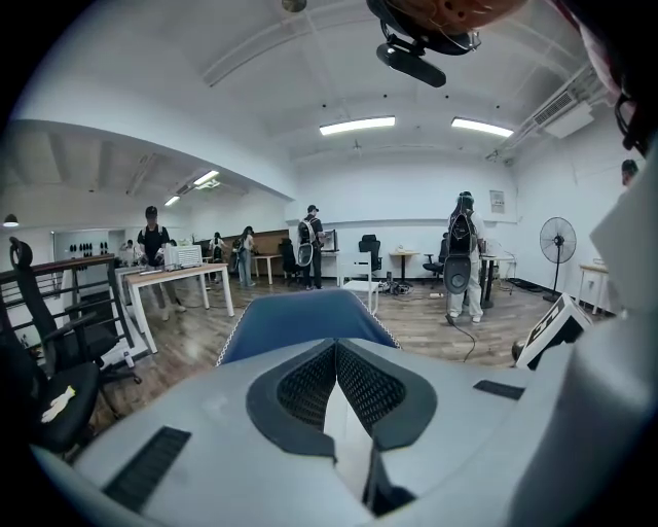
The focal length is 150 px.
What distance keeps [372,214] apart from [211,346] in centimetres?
347.7

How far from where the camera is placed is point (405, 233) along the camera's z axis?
323.2cm

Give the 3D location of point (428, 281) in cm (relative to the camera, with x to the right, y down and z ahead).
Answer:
(216.7, 42.5, 318.4)

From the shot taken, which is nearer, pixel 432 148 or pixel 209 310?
pixel 209 310

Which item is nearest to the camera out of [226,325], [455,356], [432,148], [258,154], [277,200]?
[455,356]

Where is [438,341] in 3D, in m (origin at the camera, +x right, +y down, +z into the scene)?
(0.979, 0.726, 1.184)

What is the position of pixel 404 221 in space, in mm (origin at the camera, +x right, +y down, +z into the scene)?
(1592, -905, 3195)

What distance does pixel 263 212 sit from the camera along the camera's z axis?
3924mm

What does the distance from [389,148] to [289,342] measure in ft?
13.083

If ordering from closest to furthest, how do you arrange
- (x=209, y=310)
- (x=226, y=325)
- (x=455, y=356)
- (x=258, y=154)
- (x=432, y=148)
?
(x=455, y=356) < (x=226, y=325) < (x=209, y=310) < (x=258, y=154) < (x=432, y=148)

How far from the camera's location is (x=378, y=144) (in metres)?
2.696

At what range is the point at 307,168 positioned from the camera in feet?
11.246

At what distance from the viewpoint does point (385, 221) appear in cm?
331.5

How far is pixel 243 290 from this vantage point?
117.33 inches

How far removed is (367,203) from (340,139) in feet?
4.865

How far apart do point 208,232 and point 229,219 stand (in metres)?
1.194

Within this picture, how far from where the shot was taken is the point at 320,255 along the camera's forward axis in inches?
114.57

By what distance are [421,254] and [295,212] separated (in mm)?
3045

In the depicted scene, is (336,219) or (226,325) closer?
(226,325)

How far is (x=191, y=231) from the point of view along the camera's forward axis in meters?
4.713

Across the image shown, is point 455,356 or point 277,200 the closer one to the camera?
point 455,356

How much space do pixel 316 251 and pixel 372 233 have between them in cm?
142.3

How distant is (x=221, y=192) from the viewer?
416.7 cm
